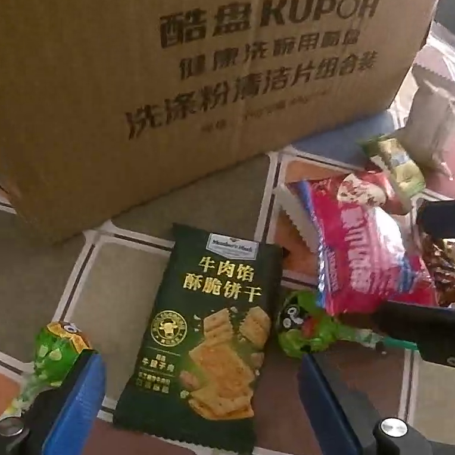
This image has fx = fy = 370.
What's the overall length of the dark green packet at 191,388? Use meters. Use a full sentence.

A ruler laid along the dark green packet at 191,388 would read about 0.08 m.

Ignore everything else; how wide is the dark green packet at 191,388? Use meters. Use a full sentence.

The dark green packet at 191,388 is approximately 0.04 m in width.

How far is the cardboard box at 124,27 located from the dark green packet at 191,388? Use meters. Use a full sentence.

The actual distance between the cardboard box at 124,27 and the dark green packet at 191,388 is close to 0.12 m.

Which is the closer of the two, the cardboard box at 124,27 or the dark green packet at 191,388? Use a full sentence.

Out of the cardboard box at 124,27 and the dark green packet at 191,388, closest to the camera is the cardboard box.

